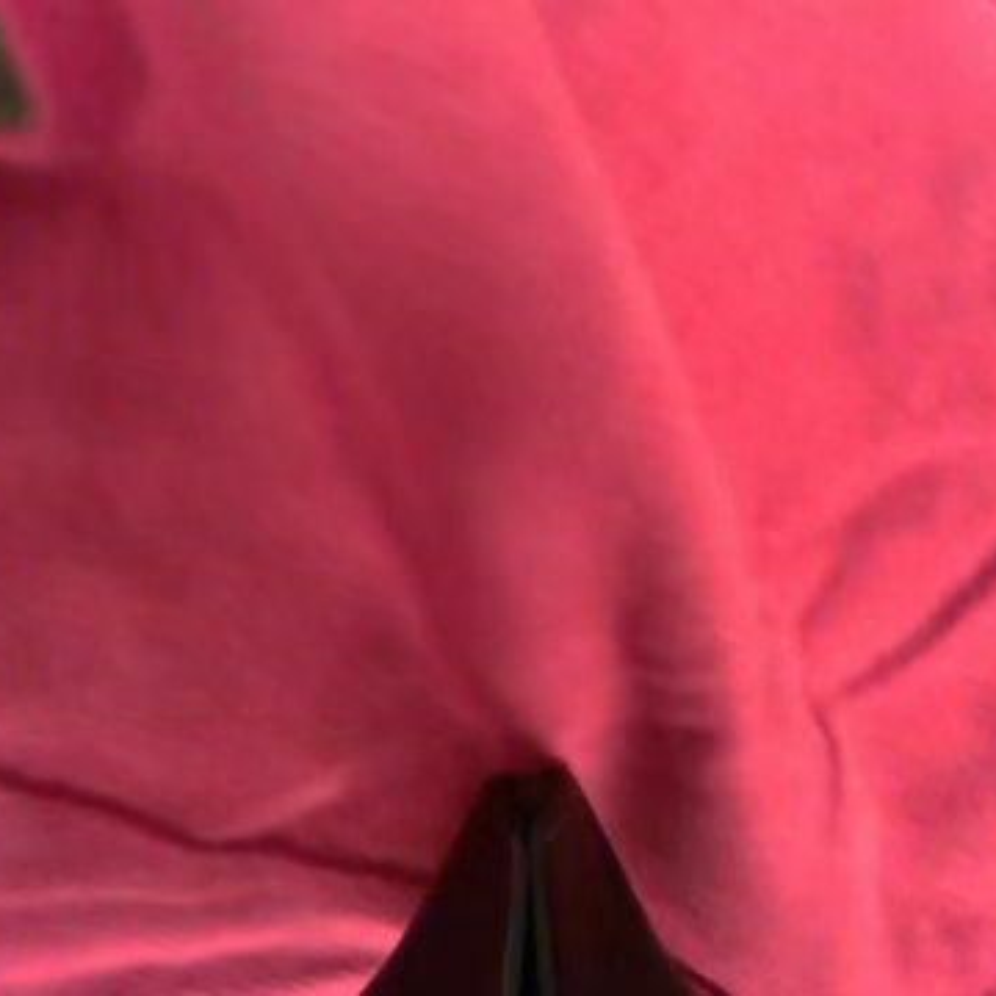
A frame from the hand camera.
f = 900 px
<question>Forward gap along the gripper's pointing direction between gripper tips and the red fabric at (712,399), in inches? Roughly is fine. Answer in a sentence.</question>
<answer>In the gripper's forward direction, the gap from the tips to the red fabric at (712,399) measures 1 in.</answer>
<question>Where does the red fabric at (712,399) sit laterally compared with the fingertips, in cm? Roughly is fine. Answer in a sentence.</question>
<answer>The TCP must translate sideways to align with the red fabric at (712,399), by 2 cm to the right.</answer>
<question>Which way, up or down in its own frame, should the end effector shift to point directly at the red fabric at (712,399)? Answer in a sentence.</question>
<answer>To aim directly at the red fabric at (712,399), the end effector must shift, in its own frame, up.</answer>
